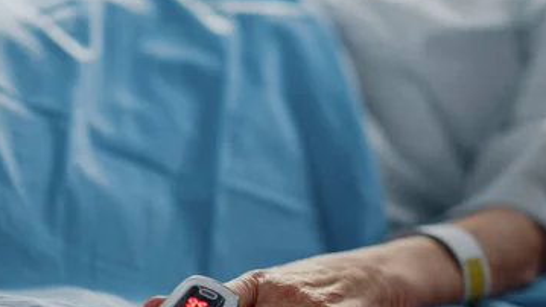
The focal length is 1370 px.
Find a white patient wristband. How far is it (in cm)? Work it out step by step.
Pixel: (464, 257)
Edges: (438, 224), (488, 294)
Size in pixels = sqrt((488 - 438)^2 + (294 - 224)^2) = 86 px
Physical size ≈ 4.9 cm
Depth = focal length * physical size / size in pixels = 1370 * 4.9 / 86 = 78.1 cm
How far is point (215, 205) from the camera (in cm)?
76.4
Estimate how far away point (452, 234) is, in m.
0.784
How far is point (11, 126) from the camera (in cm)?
73.9
